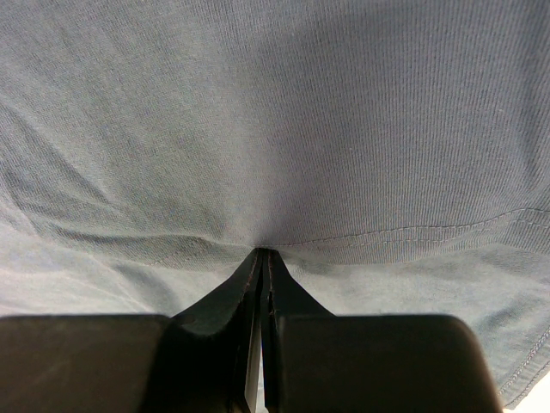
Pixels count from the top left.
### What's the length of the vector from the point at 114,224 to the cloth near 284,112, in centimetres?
8.6 centimetres

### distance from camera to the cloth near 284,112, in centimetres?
9.0 centimetres

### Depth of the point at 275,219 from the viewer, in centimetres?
12.2 centimetres

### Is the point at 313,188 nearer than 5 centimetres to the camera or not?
no

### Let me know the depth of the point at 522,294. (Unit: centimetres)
13.9 centimetres

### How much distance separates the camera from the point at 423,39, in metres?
0.073 metres

